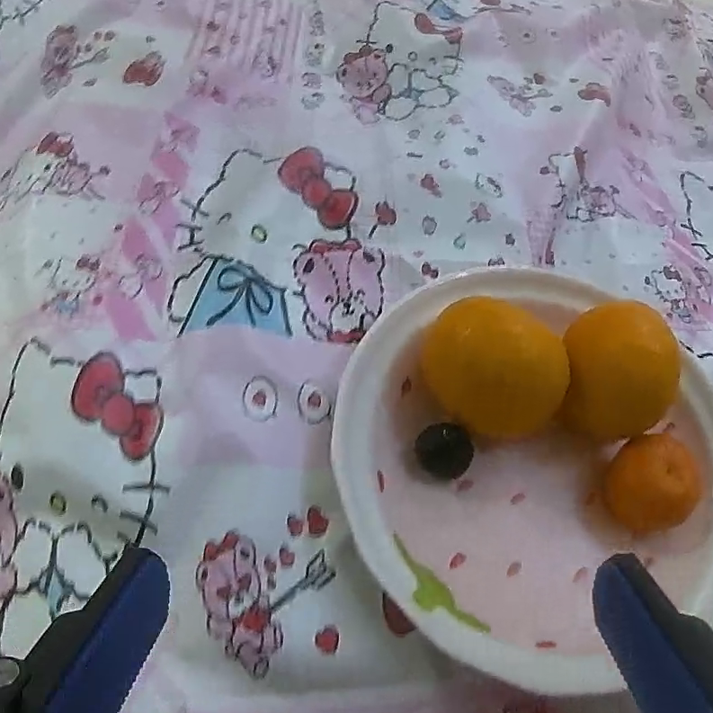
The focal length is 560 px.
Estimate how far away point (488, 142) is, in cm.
31.0
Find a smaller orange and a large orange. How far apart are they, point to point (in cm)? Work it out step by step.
Smaller orange: at (653, 491), depth ~ 21.1 cm
Large orange: at (493, 365), depth ~ 20.8 cm
Offset in the image plane ~ 8.8 cm
Depth offset = 21.1 - 20.8 = 0.3 cm
Distance = sqrt(offset in the image plane**2 + depth offset**2) = sqrt(8.8**2 + 0.3**2) = 8.8 cm
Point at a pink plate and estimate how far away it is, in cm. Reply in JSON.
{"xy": [488, 559], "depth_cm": 21.7}
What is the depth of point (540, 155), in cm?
30.9
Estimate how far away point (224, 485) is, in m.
0.20
